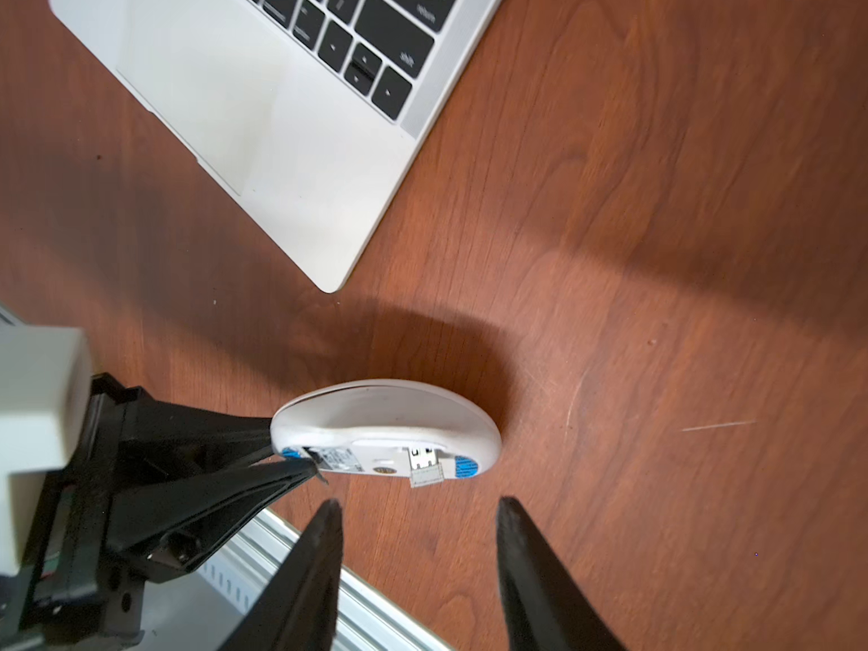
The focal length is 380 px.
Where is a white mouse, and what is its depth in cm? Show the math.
Location: (383, 426)
Opposite edges: (277, 411), (500, 448)
Size in pixels = sqrt((500 - 277)^2 + (448 - 411)^2) = 226 px
Actual size ≈ 10.7 cm
Depth = focal length * actual size / size in pixels = 380 * 10.7 / 226 = 18.0 cm
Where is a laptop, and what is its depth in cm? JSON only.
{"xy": [297, 76], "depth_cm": 19.9}
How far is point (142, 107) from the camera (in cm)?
26.7
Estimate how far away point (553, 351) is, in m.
0.177
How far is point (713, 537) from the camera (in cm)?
16.4
